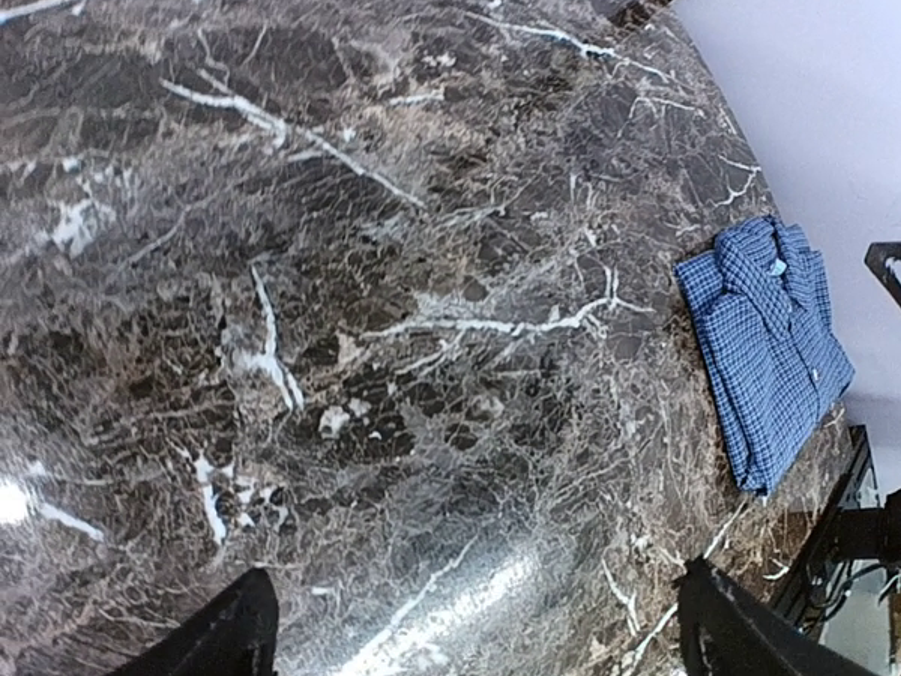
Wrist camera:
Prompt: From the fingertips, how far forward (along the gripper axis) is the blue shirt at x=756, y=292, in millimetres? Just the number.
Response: 330

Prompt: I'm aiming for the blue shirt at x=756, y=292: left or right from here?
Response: right

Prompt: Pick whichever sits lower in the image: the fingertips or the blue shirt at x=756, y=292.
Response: the fingertips

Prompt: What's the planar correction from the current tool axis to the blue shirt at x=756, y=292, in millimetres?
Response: right 256 / down 54

